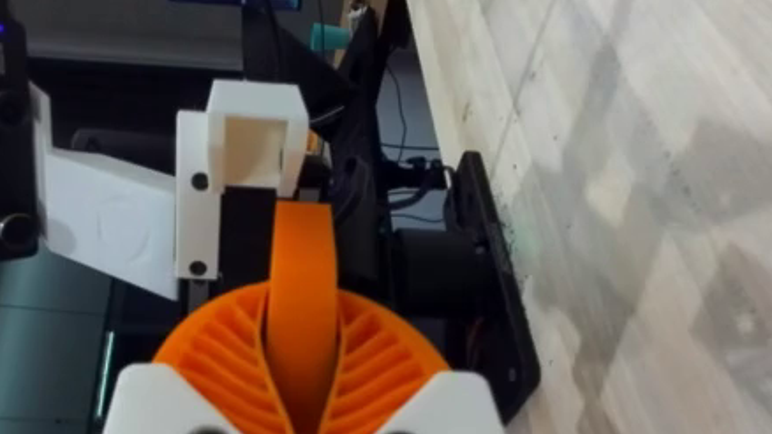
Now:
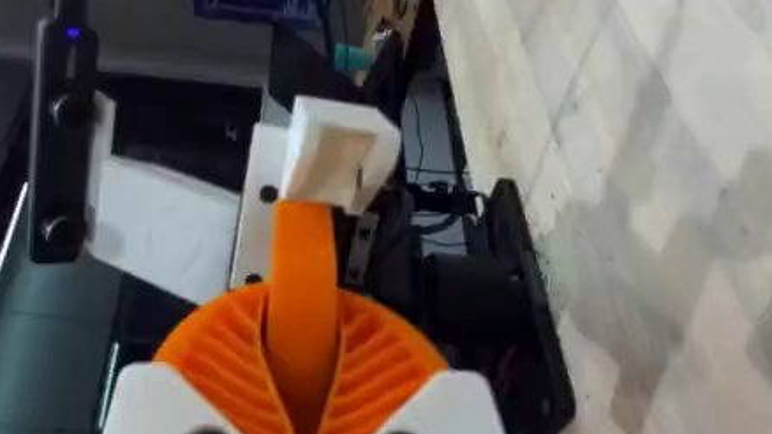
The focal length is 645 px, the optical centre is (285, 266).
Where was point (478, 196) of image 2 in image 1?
[446, 170]
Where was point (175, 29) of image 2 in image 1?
[152, 12]
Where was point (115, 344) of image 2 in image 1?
[109, 333]
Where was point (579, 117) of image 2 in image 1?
[537, 87]
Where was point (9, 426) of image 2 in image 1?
[6, 419]
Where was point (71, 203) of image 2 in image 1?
[20, 199]
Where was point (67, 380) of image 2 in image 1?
[62, 371]
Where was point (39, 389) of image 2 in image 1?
[34, 381]
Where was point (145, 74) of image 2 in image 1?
[124, 60]
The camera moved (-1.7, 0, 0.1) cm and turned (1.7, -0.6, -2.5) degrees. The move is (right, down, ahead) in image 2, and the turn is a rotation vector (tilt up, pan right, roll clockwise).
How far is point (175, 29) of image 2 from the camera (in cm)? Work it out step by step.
In image 1: (152, 12)
Lens distortion: small
Without the rotation = (152, 12) rotated by (-1.7, 0.6, 2.5) degrees = (171, 29)
Shift in x = 171 - 175 = -4 px, too small to triangulate
Depth ≈ 356.2 cm
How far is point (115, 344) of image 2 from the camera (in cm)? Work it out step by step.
In image 1: (109, 333)
Lens distortion: small
Without the rotation = (109, 333) rotated by (-1.7, 0.6, 2.5) degrees = (112, 345)
Shift in x = 112 - 115 = -3 px, too small to triangulate
Depth ≈ 334.7 cm
